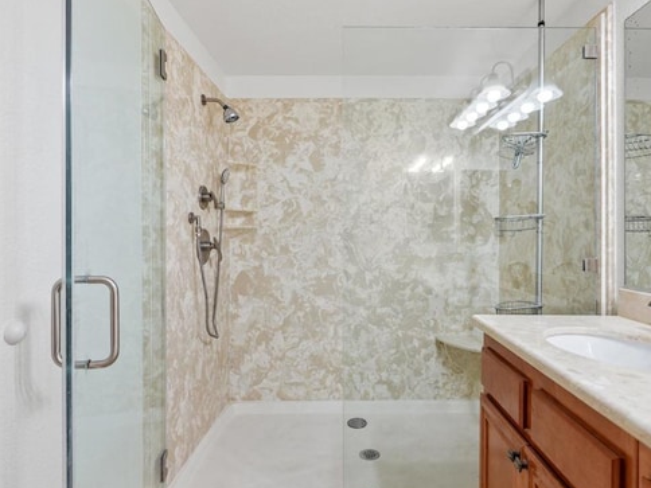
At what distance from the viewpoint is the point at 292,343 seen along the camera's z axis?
2721 mm

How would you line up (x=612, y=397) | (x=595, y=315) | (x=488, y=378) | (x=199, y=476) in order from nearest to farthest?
(x=612, y=397)
(x=488, y=378)
(x=595, y=315)
(x=199, y=476)

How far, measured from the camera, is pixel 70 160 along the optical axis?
0.81 meters

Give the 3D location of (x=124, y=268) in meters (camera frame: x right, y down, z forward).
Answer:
(-0.60, 0.07, 1.16)

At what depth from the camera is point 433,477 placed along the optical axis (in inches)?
66.5

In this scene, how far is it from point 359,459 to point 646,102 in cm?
189

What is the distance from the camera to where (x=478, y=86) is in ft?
5.92

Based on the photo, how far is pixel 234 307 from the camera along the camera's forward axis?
9.05 feet

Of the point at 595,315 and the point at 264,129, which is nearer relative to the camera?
the point at 595,315

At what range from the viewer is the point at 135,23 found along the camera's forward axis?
122cm

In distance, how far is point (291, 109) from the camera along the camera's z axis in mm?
2692

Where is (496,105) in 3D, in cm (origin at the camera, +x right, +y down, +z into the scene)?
(87, -70, 179)

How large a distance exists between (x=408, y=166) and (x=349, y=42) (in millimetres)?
689

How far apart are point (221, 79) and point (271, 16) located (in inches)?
31.5

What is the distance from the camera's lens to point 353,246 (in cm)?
193

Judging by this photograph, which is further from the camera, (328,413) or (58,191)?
(328,413)

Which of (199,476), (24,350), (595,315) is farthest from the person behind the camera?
(199,476)

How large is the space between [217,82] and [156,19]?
1.08m

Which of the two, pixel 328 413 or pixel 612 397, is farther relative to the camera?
pixel 328 413

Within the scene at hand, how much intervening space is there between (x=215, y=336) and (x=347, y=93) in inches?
63.7

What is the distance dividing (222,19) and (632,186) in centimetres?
211

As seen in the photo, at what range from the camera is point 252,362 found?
2734 millimetres

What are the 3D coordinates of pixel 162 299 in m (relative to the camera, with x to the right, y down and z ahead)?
(-0.64, 0.22, 1.53)
